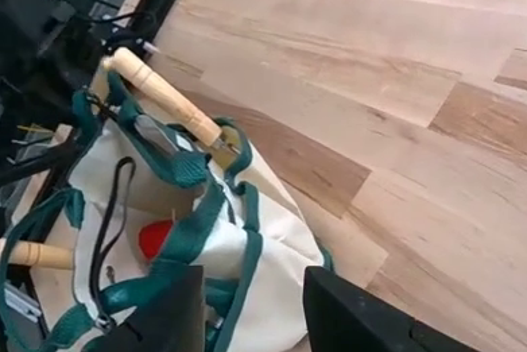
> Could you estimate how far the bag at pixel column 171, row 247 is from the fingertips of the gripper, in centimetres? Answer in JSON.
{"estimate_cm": 13.2}
